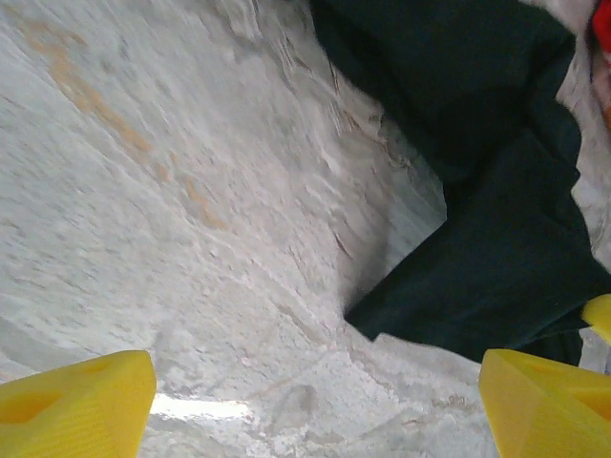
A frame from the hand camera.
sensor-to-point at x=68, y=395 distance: 3 in
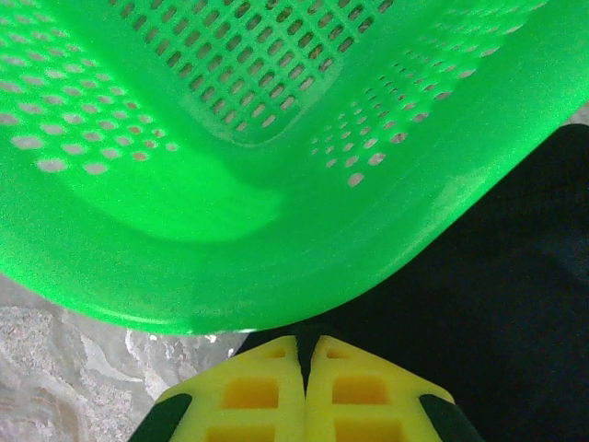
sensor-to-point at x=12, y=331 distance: 7 in
